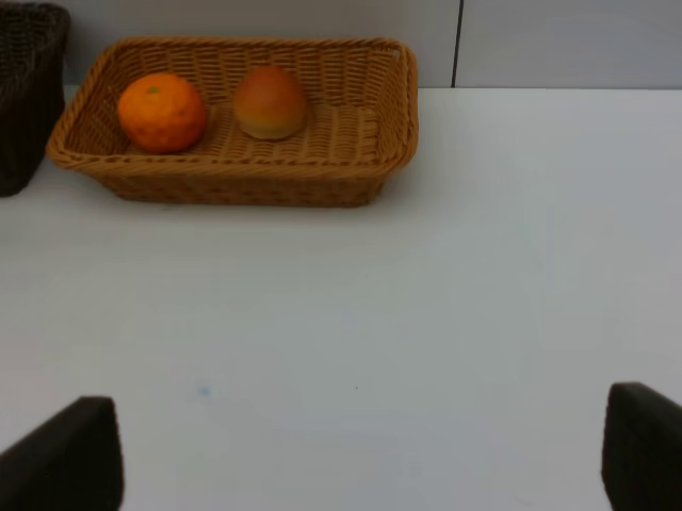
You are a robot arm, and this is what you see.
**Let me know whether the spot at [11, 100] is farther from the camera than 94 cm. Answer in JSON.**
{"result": false}

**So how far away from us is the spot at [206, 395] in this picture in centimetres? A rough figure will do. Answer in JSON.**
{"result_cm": 43}

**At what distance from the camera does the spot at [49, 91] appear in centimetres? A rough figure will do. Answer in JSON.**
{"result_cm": 58}

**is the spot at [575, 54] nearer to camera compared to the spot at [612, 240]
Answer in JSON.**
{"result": false}

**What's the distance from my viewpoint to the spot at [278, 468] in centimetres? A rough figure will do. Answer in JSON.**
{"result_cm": 40}

